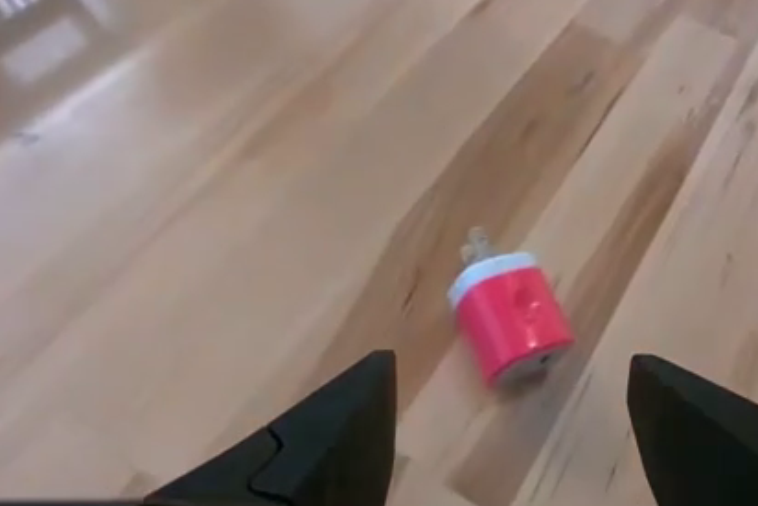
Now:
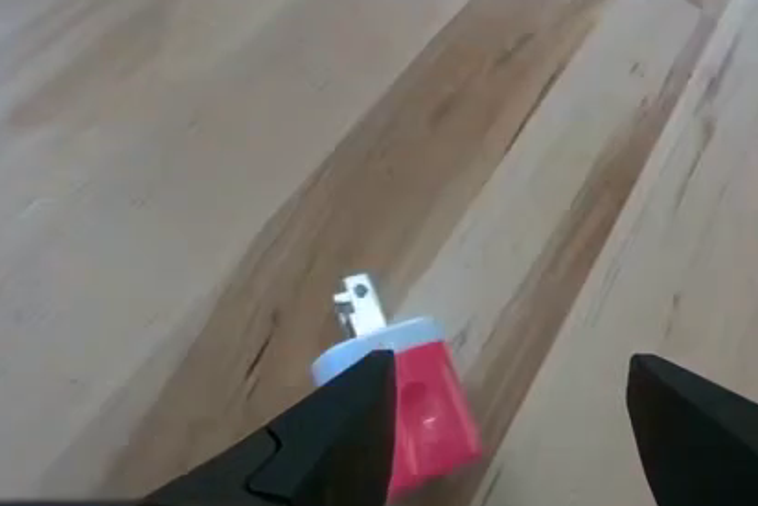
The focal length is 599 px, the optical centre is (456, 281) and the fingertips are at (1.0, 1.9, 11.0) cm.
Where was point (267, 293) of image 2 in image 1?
[410, 258]
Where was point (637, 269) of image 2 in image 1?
[694, 235]
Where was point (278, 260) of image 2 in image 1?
[416, 236]
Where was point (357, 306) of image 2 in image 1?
[479, 248]
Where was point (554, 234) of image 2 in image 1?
[622, 211]
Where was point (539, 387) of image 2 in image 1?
[619, 316]
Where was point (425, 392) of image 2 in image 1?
[531, 293]
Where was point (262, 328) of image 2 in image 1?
[410, 278]
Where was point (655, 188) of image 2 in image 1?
[705, 176]
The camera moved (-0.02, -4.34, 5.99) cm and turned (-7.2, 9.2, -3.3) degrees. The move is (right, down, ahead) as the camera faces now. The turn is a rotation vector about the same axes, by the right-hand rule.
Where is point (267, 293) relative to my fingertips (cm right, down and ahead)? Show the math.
In image 1: (410, 258)
Lens distortion: small
With the camera's turn undone = (410, 258) rotated by (7.2, -9.2, 3.3) degrees = (314, 175)
Parallax in y = 175 - 293 = -118 px
Pixels from centre = 175 - 281 = -106 px
Depth = (focal length · move down - pixels from centre · move ahead) / parallax = (599 · (-4.34) - (-106) · 5.99) / (-118) = (-2599.66 - (-634.94)) / (-118) = -1964.72 / (-118) = 16.7 cm
Right of the camera = (x - centre x) · depth / focal length = (267 - 456) · 16.7 / 599 = -5.3 cm
Down from the camera = (y - centre y) · depth / focal length = (293 - 281) · 16.7 / 599 = 0.3 cm
From the fingertips = (right, down, depth) - fingertips = (-5.3, 0.3, 16.7) - (1.0, 1.9, 11.0) = (-6.3, -1.6, 5.7) cm
Would closing now pinch that exact spot? no
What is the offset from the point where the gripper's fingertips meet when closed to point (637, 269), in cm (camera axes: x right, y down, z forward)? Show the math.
In image 1: (694, 235)
Lens distortion: small
With the camera's turn undone = (694, 235) rotated by (7.2, -9.2, 3.3) degrees = (595, 173)
Parallax in y = 173 - 269 = -96 px
Pixels from centre = 173 - 281 = -108 px
Depth = (focal length · move down - pixels from centre · move ahead) / parallax = (599 · (-4.34) - (-108) · 5.99) / (-96) = (-2599.66 - (-646.92)) / (-96) = -1952.74 / (-96) = 20.3 cm
Right of the camera = (x - centre x) · depth / focal length = (637 - 456) · 20.3 / 599 = 6.1 cm
Down from the camera = (y - centre y) · depth / focal length = (269 - 281) · 20.3 / 599 = -0.4 cm
From the fingertips = (right, down, depth) - fingertips = (6.1, -0.4, 20.3) - (1.0, 1.9, 11.0) = (5.1, -2.3, 9.3) cm
Would closing now pinch that exact spot? no
